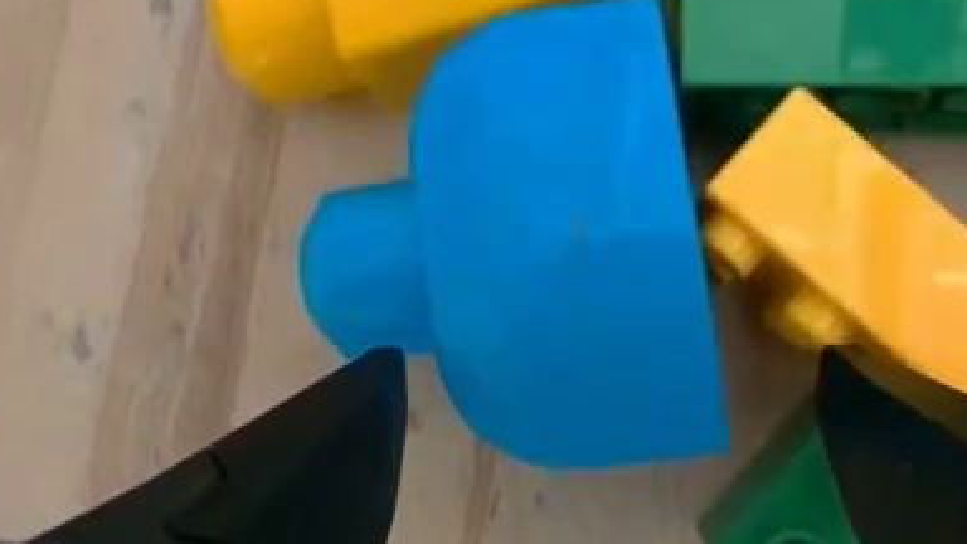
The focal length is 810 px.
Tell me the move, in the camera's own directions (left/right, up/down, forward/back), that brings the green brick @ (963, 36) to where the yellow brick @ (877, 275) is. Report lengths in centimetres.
1.4 cm to the left, then 3.2 cm down, then 0.5 cm back

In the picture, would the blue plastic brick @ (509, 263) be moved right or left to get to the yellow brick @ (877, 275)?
right

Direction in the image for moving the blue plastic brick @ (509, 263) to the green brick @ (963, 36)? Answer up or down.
up

